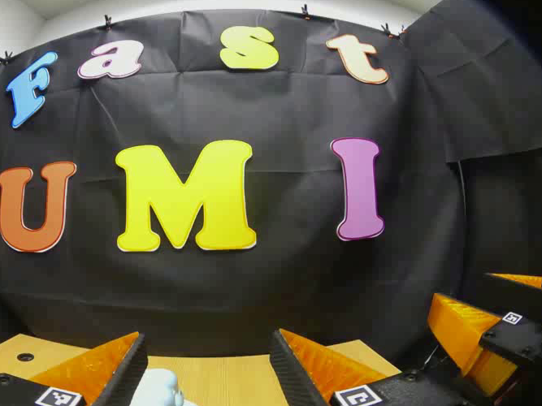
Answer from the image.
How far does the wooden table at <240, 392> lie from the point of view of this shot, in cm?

around 40.5 centimeters

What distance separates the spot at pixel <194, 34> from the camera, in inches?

around 26.0 inches

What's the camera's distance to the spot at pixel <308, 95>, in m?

around 0.698 meters

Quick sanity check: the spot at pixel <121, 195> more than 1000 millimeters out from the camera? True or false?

false

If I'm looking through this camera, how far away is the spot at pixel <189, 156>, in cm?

around 59.9 centimeters

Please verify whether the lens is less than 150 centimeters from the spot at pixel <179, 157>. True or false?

true

